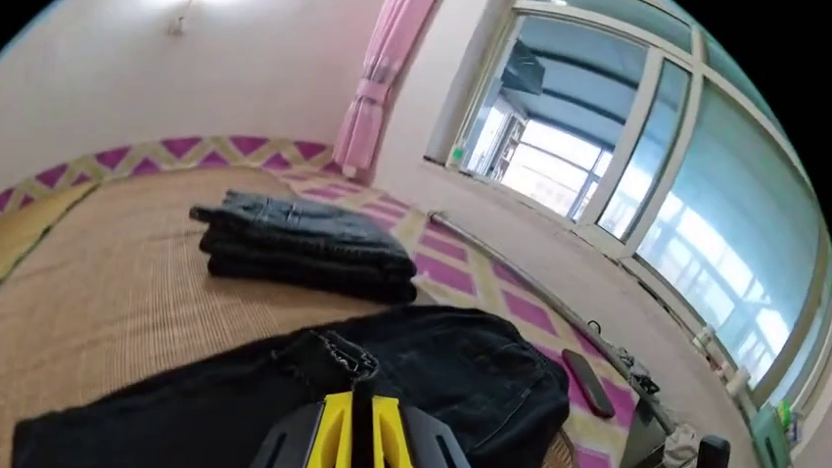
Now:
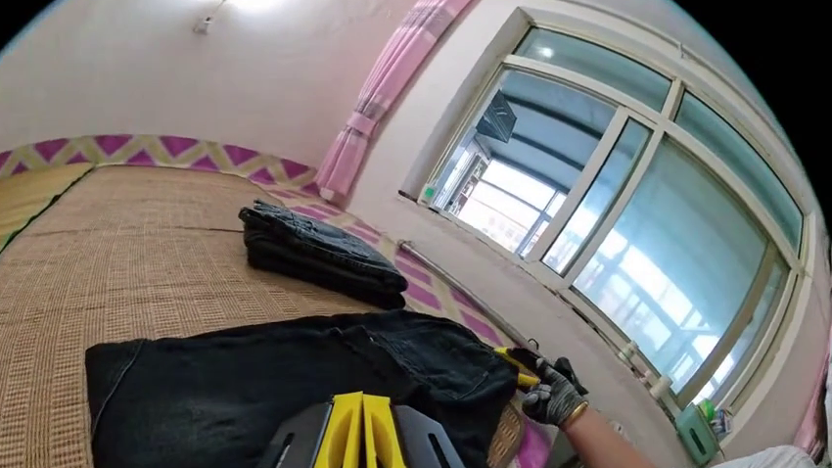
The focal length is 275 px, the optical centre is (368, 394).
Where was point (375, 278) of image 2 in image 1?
[371, 265]
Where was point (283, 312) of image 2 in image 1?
[230, 336]
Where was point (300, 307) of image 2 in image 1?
[257, 324]
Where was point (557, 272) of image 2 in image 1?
[617, 238]
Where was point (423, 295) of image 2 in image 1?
[453, 276]
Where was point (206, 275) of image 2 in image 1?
[156, 301]
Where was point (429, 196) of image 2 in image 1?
[458, 158]
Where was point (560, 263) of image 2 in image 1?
[618, 227]
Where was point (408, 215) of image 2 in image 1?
[437, 183]
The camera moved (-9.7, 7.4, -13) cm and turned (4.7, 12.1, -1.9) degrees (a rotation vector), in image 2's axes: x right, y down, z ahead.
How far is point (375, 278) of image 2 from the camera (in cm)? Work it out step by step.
In image 1: (371, 265)
Lens distortion: small
Without the rotation = (371, 265) rotated by (-4.7, -12.1, 1.9) degrees = (317, 289)
Parallax in x = 317 - 375 = -58 px
Pixels from centre = 317 - 368 = -51 px
Depth = (focal length * move right - pixels from centre * move ahead) / parallax = (275 * (-9.7) - (-51) * (-13)) / (-58) = (-2667.5 - 663) / (-58) = -3330.5 / (-58) = 57.4 cm
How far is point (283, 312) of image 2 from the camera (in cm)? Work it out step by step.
In image 1: (230, 336)
Lens distortion: too large to triangulate
Depth ≈ 40.4 cm
